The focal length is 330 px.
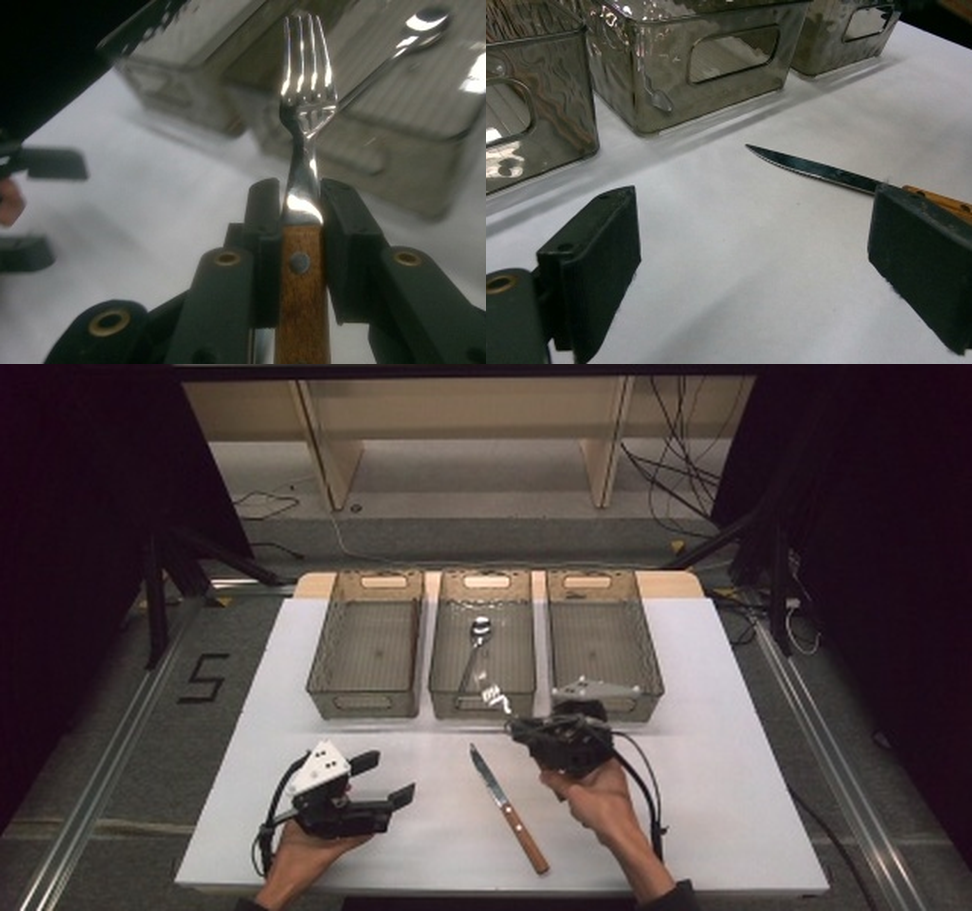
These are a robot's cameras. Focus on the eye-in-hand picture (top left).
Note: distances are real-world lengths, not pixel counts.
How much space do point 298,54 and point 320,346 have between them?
10.3cm

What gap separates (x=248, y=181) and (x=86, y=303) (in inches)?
5.87

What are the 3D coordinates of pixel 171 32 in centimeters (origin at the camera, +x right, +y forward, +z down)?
(-8.1, 37.9, -16.9)

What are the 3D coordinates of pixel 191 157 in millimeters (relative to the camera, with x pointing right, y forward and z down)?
(-45, 303, -23)

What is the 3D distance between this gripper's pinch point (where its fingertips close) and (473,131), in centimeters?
8.9

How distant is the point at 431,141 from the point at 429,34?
0.188 metres

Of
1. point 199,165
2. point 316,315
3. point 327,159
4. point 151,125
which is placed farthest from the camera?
point 151,125

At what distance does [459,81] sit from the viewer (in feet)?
0.794

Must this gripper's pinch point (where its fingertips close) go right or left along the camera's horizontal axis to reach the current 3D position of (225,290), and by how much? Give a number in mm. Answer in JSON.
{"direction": "left", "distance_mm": 21}

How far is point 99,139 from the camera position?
37.2 cm

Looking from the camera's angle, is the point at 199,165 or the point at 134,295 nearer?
the point at 134,295

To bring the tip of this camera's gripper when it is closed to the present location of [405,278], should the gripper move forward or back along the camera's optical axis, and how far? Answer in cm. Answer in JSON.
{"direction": "back", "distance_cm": 5.2}

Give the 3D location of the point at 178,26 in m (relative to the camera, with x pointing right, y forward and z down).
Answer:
(-0.073, 0.385, -0.179)

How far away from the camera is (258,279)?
7.2 centimetres

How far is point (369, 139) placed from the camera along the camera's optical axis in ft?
0.537

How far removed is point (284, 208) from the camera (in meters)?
0.097

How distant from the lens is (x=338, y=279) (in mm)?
74

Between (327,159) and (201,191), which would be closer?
(327,159)

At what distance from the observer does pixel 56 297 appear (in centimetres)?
26.2

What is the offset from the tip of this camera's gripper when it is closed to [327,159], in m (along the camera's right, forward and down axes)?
(0.037, 0.099, -0.021)

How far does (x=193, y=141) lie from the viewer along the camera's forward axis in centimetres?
31.5

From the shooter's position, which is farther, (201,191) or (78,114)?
(78,114)

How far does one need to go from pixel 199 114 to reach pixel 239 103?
0.259ft

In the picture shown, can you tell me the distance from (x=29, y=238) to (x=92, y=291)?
8.9 centimetres

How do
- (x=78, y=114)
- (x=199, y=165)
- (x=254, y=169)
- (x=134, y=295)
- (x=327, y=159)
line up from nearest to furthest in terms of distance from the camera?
1. (x=327, y=159)
2. (x=134, y=295)
3. (x=254, y=169)
4. (x=199, y=165)
5. (x=78, y=114)

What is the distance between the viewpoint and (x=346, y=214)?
0.079 m

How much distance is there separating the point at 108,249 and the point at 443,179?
0.799 ft
